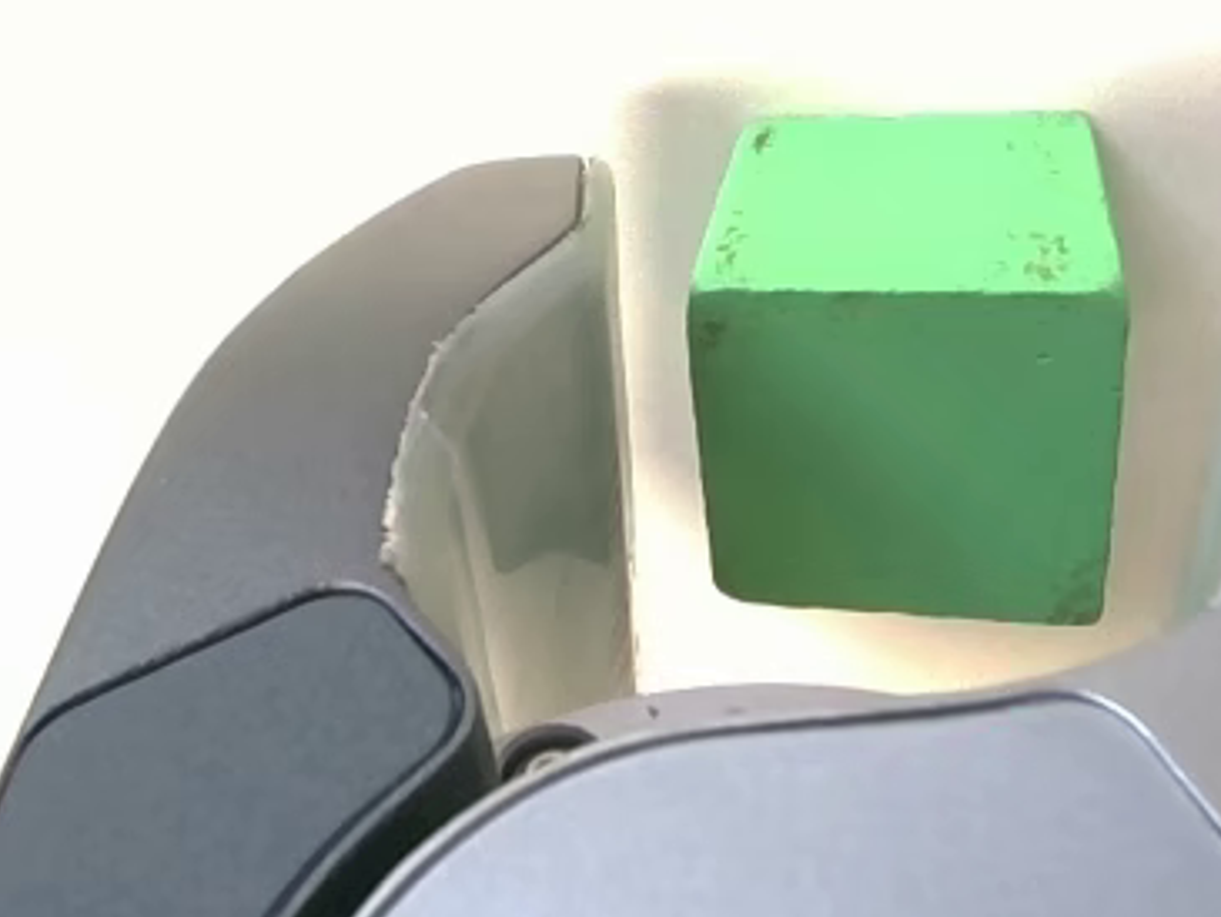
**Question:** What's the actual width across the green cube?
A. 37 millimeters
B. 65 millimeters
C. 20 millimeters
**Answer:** A.

